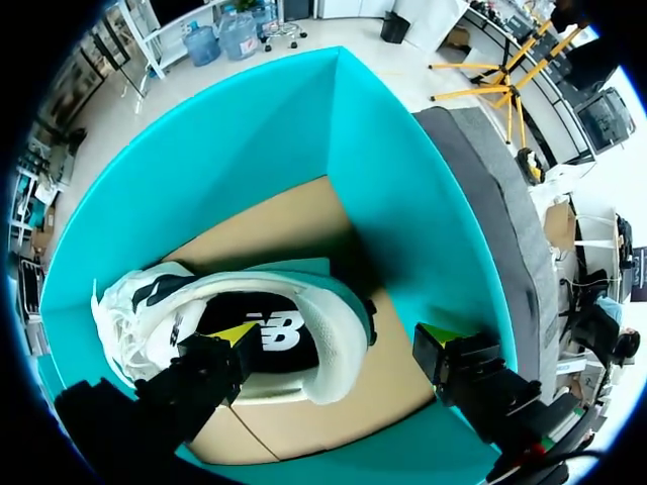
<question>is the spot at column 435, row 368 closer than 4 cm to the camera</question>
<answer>No.</answer>
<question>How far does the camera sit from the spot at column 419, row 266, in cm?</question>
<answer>About 11.3 cm from the camera.</answer>
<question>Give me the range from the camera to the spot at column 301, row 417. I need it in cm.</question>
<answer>The spot at column 301, row 417 sits about 16.9 cm away.</answer>
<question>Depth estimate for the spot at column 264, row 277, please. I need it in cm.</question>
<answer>Around 9.9 cm.</answer>
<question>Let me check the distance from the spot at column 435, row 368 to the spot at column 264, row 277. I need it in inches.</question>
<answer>Looks like 3.7 in.</answer>
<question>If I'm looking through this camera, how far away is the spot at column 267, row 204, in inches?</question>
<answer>7.4 in.</answer>
